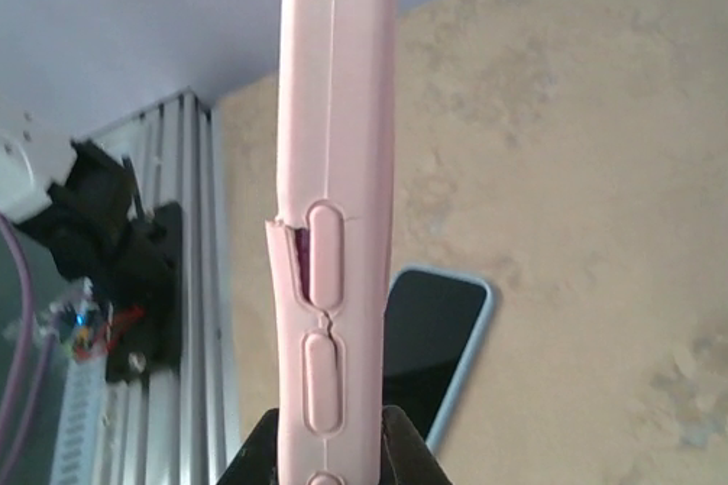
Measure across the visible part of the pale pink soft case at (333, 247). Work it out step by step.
True span ≈ 1.3 cm
Opposite edges: (268, 245), (389, 249)
Span in the image = √((389 − 268)² + (249 − 245)²) = 121 px
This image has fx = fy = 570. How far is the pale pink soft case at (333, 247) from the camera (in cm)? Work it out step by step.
Depth = focal length × true span ÷ span in the image = 570 × 1.3 ÷ 121 = 6.1 cm
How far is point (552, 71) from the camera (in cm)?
50.8
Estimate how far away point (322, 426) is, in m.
0.062
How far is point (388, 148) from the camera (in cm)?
6.1
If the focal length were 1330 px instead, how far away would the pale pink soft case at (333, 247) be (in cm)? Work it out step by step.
Depth = focal length × true span ÷ span in the image = 1330 × 1.3 ÷ 121 = 14.3 cm
